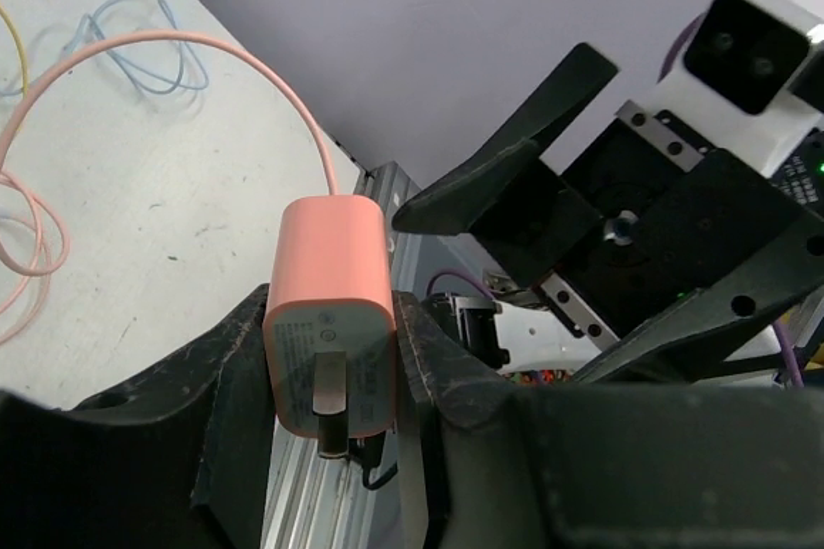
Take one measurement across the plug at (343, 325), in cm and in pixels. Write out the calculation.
True size ≈ 2.6 cm
Edge pixels: (263, 329), (393, 324)
Size in pixels = √((393 - 263)² + (329 - 324)²) = 130 px
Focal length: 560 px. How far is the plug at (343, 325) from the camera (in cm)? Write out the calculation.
Distance from the camera = focal length · true size / size in pixels = 560 · 2.6 / 130 = 11.2 cm
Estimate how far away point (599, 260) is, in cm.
25.1
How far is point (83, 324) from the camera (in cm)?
38.0
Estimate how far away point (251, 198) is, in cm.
54.2
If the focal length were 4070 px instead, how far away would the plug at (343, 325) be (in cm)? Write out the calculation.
Distance from the camera = focal length · true size / size in pixels = 4070 · 2.6 / 130 = 81.4 cm
